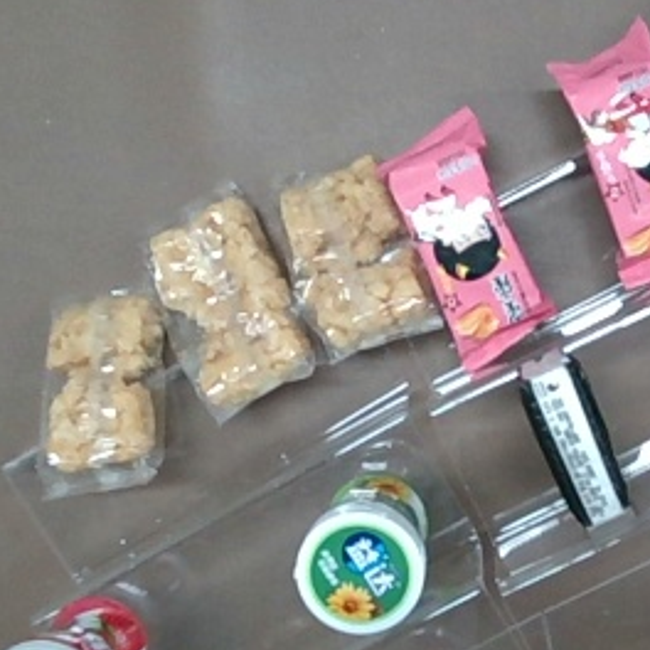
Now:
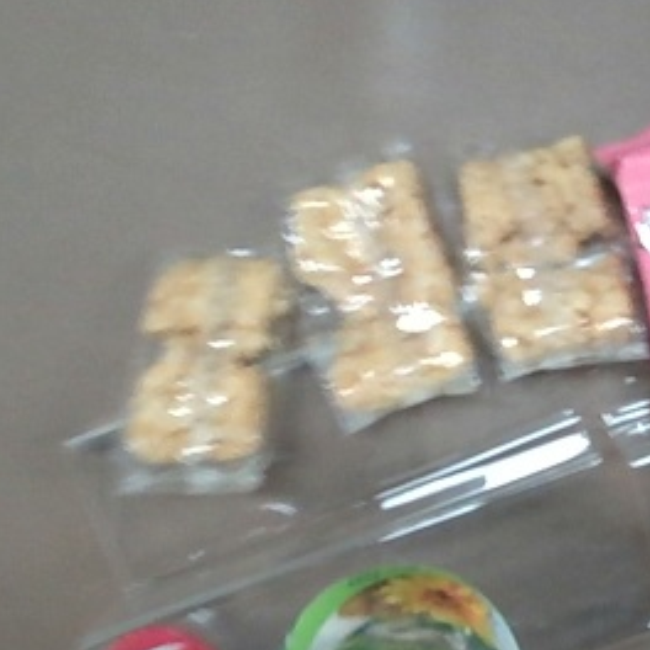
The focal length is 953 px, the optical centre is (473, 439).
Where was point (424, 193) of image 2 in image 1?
[251, 222]
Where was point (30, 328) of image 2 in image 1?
out of view
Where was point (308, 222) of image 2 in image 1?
[164, 260]
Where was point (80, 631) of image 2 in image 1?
[44, 619]
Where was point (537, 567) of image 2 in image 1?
hidden
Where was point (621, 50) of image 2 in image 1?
[397, 78]
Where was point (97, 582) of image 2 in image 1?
[51, 577]
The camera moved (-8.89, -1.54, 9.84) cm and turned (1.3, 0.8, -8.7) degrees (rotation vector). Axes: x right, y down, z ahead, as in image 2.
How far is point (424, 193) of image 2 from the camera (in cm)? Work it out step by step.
Same point in image 1: (251, 222)
Lens distortion: small
Without the rotation = (251, 222) rotated by (-1.3, -0.8, 8.7) degrees = (272, 212)
Shift in x = 272 - 424 = -152 px
Pixels from centre = 272 - 473 = -201 px
Depth = (focal length · move right - pixels from centre · move ahead) / shift = (953 · (-8.89) - (-201) · 9.84) / (-152) = (-8472.17 - (-1977.84)) / (-152) = -6494.33 / (-152) = 42.7 cm
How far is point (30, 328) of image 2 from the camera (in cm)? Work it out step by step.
Same point in image 1: out of view, so can't triangulate
Depth by eye ≈ 46.4 cm
